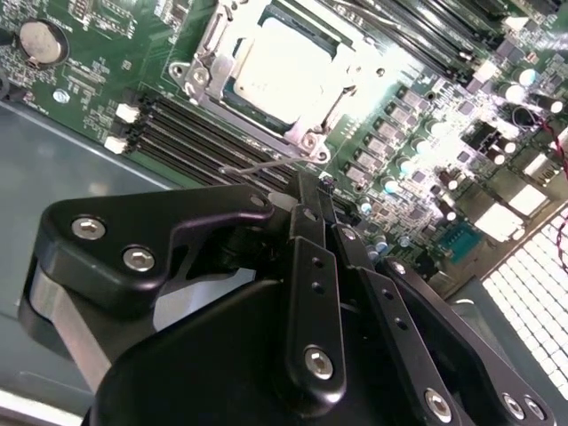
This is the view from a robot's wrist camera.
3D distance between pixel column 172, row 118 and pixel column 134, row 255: 149 millimeters
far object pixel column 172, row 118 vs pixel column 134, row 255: pixel column 172, row 118
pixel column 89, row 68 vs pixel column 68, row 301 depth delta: 122 millimeters
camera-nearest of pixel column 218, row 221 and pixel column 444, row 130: pixel column 218, row 221
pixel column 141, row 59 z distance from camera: 187 millimeters
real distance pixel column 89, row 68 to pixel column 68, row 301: 168 millimeters
